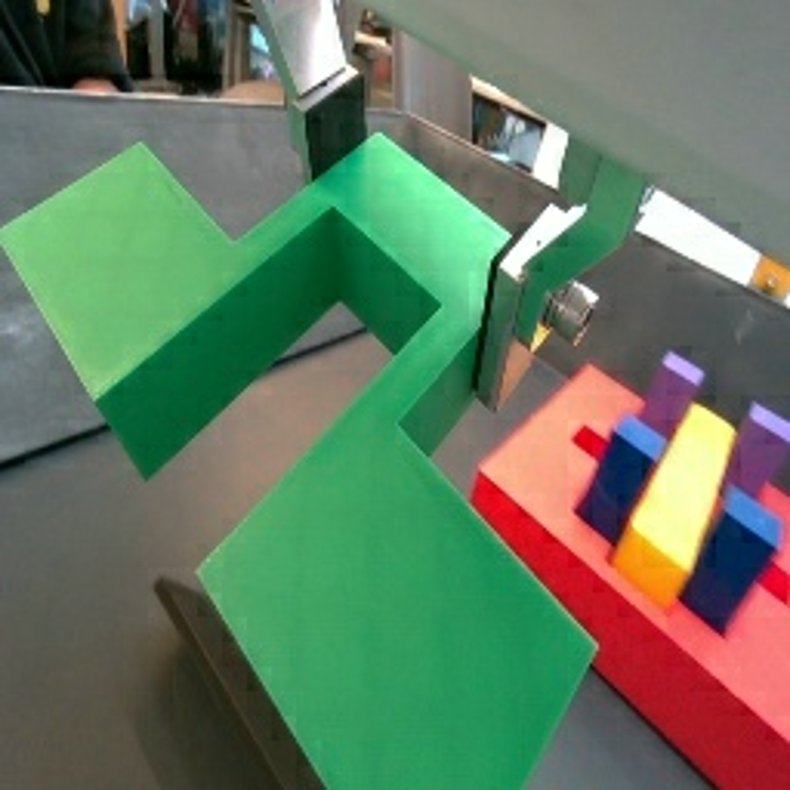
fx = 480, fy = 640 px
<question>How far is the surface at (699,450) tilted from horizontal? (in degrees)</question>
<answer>around 1 deg</answer>
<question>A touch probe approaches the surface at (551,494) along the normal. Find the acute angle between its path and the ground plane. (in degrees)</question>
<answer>around 90 deg</answer>
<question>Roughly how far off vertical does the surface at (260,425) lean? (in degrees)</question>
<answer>around 90 deg</answer>
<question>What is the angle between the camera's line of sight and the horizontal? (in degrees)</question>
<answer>around 32 deg</answer>
